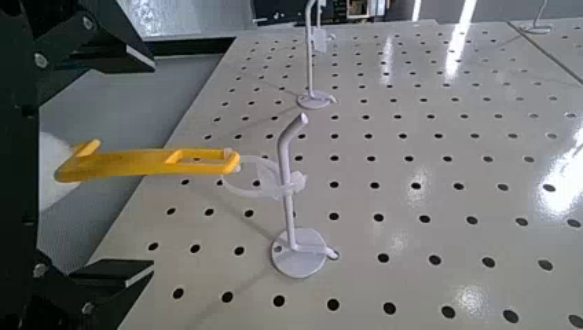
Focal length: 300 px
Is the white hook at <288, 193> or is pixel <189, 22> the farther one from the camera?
pixel <189, 22>
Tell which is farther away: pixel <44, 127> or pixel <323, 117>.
pixel <44, 127>
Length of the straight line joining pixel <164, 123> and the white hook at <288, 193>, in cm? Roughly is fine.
27
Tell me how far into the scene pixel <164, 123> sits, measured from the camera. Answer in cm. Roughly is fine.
35
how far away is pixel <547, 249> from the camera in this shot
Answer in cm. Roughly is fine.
17
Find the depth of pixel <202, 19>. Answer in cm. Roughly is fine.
272
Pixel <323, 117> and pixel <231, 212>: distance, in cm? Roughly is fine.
13
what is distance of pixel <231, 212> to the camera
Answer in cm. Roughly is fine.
21
